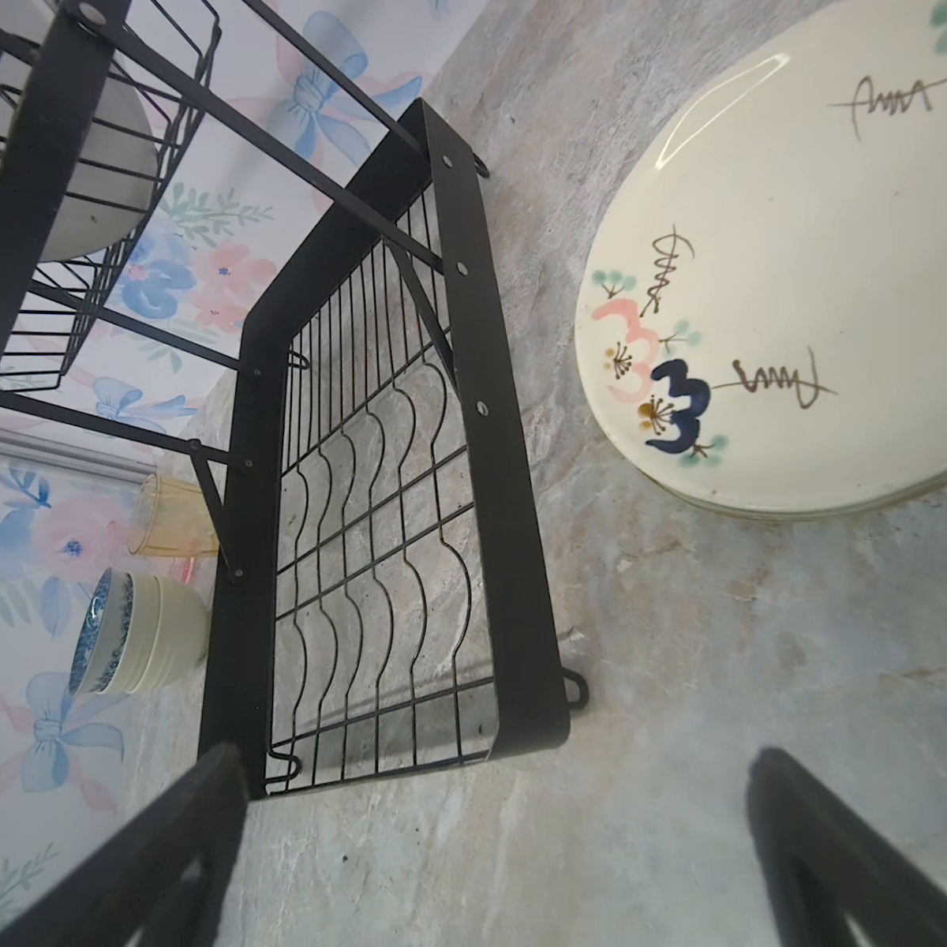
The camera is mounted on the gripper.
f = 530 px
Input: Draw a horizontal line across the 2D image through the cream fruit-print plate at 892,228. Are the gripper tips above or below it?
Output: The gripper tips appear below the cream fruit-print plate at 892,228 in the 2D image.
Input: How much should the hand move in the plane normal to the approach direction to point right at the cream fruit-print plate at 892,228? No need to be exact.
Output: To line the gripper up with the cream fruit-print plate at 892,228 in its own frame, it should move 0.15 m right and 0.08 m up.
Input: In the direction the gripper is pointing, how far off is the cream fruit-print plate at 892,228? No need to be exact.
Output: Counting only the direction the gripper points, the cream fruit-print plate at 892,228 is ahead of the jaw tips by 0.15 m.
